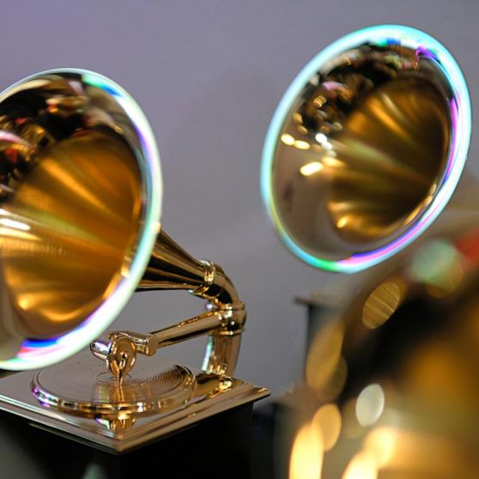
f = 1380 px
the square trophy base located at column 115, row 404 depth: 615 mm
